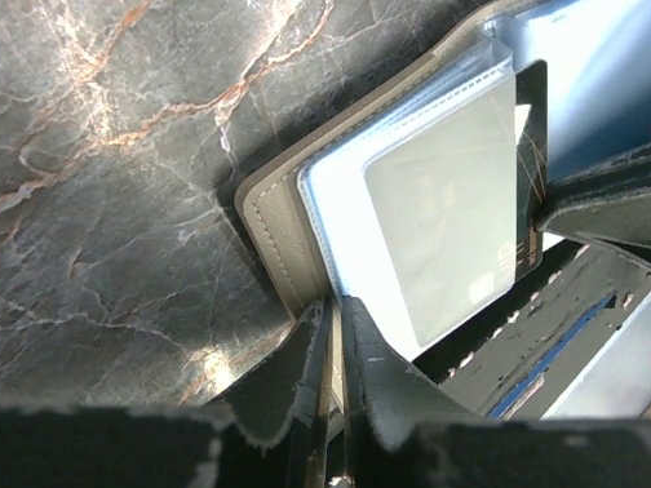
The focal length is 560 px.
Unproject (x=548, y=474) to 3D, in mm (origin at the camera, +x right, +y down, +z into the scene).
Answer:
(13, 13, 31)

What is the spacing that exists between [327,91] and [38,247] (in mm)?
67

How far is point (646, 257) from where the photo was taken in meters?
0.17

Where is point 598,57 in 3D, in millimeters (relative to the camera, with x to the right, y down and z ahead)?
(77, -52, 153)

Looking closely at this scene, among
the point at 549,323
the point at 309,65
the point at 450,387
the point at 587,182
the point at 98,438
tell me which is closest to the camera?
the point at 98,438

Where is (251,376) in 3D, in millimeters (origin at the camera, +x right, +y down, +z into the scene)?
(-12, 22, 93)

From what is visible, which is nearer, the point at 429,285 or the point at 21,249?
the point at 21,249

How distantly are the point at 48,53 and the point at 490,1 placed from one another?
0.11 meters

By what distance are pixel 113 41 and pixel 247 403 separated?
6.1 centimetres

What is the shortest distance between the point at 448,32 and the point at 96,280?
0.325 ft

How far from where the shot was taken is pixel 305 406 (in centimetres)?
8.2

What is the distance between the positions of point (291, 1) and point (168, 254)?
0.06 meters

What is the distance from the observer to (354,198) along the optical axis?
0.13 metres

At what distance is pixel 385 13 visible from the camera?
12.7 centimetres

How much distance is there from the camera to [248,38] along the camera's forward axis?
0.11 m

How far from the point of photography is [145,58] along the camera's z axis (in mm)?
95

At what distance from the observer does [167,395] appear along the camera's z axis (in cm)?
13.0

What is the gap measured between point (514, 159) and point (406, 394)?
9.5 centimetres

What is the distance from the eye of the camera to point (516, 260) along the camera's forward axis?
18.3cm

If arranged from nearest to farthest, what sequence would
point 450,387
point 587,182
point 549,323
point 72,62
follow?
1. point 72,62
2. point 587,182
3. point 450,387
4. point 549,323

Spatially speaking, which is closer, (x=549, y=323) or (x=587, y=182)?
(x=587, y=182)

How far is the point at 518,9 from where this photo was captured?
138mm

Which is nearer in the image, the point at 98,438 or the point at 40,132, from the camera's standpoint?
the point at 98,438
